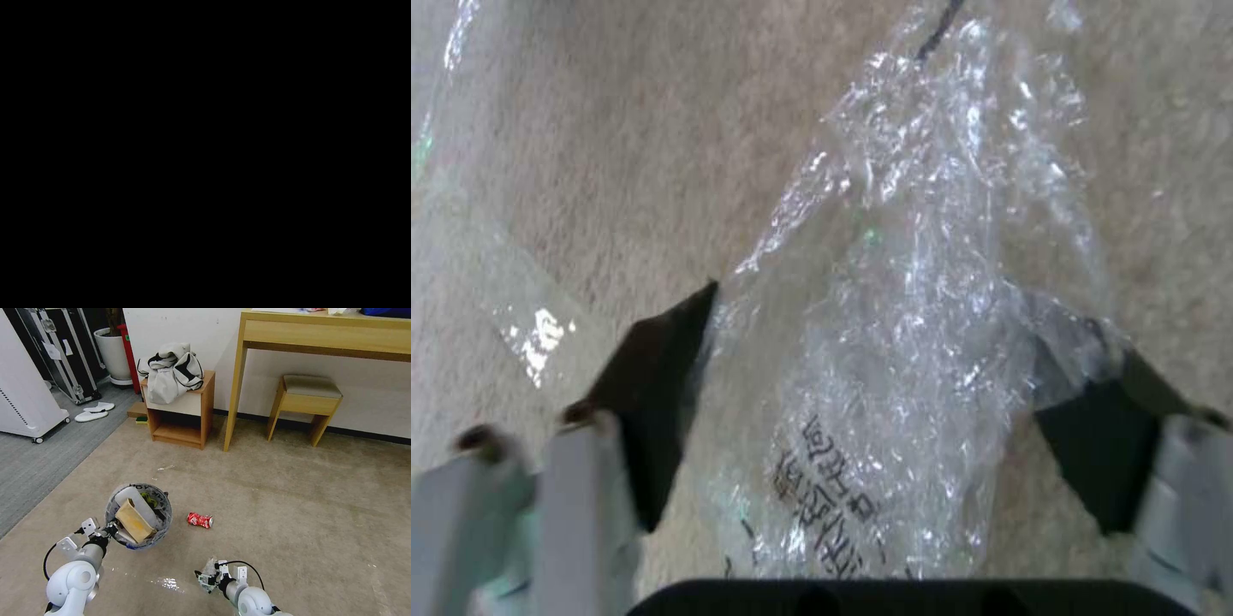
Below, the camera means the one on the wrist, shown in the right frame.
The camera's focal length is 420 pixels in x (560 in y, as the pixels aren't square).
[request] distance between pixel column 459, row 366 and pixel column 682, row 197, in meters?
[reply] 0.200m.
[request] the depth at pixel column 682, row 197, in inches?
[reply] 7.8in.
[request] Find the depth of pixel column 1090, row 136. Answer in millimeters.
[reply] 122mm.
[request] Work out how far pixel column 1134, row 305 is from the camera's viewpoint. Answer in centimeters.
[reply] 11.0cm.
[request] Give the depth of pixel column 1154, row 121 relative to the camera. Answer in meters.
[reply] 0.114m.
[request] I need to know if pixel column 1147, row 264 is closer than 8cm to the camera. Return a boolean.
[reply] False
